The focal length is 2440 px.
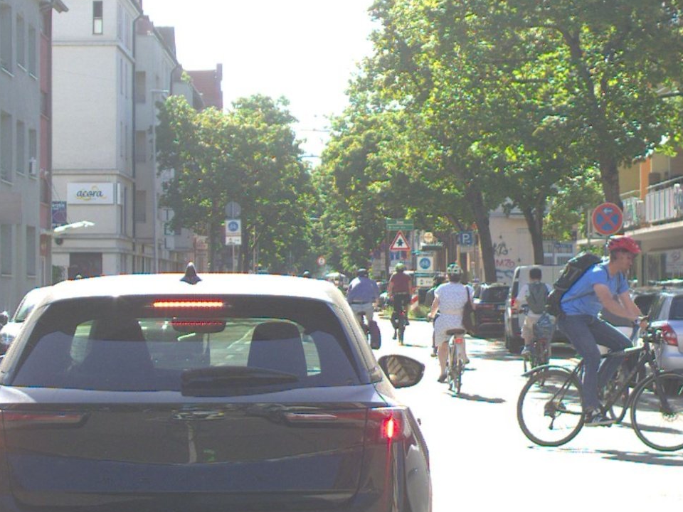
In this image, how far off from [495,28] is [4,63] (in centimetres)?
2034

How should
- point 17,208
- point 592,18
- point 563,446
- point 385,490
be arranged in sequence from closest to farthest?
1. point 385,490
2. point 563,446
3. point 592,18
4. point 17,208

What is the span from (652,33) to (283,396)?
3429cm

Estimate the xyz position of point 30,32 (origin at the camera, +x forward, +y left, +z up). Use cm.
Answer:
(6538, 834, 595)

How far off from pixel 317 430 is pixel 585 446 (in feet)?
45.1

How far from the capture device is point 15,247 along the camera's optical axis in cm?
6200

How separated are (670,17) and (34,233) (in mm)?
28482

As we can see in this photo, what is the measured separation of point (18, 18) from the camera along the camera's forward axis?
62375mm

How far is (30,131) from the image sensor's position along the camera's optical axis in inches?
2574

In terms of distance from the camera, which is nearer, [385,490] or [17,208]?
[385,490]

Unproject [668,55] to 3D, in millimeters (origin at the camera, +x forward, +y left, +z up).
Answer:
(41503, -5544, 3377)

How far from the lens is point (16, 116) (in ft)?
204

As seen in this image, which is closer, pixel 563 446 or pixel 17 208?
pixel 563 446

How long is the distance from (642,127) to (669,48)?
3701mm

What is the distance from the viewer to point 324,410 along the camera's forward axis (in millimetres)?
8245

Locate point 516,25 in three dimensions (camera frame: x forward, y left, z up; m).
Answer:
(43.15, -3.09, 4.03)

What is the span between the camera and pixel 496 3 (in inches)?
1711

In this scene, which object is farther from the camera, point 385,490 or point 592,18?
point 592,18

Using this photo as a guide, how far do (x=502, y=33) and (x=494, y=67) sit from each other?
397 centimetres

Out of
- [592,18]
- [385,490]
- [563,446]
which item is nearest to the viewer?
[385,490]

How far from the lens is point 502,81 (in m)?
47.4

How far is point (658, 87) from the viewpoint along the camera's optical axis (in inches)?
1815

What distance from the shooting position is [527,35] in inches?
1696
